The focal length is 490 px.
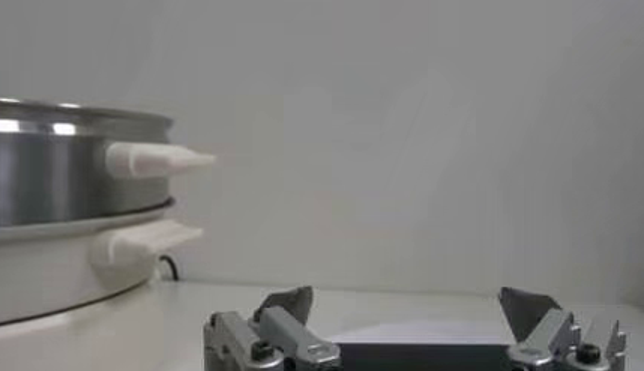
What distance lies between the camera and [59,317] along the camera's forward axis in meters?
0.334

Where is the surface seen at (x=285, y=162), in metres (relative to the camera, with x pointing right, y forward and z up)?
(-0.048, 0.700, 0.032)

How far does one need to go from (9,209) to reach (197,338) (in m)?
0.276

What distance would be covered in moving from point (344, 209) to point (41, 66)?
1.602ft

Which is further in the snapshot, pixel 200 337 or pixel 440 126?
pixel 440 126

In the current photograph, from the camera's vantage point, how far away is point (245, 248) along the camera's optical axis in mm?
723

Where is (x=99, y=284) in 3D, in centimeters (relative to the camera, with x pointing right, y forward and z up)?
(-14.8, 35.3, -6.7)

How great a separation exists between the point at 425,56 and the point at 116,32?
0.441m

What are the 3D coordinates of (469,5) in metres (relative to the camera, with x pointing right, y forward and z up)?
(0.195, 0.626, 0.238)

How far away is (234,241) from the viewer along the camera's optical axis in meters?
0.725

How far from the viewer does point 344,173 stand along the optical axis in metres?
0.684

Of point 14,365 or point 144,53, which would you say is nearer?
point 14,365

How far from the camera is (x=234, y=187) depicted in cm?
71.8

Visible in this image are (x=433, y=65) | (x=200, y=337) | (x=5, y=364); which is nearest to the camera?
(x=5, y=364)

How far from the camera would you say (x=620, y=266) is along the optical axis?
618 mm

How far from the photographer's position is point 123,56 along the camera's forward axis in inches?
29.11

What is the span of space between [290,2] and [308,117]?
0.522 feet

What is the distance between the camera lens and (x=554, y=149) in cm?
62.1

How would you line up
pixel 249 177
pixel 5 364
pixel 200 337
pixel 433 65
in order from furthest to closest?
pixel 249 177 > pixel 433 65 > pixel 200 337 > pixel 5 364

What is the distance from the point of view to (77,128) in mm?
331

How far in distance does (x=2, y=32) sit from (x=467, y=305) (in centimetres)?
76.7

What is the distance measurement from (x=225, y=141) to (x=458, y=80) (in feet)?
1.100

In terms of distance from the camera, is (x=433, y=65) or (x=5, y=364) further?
(x=433, y=65)
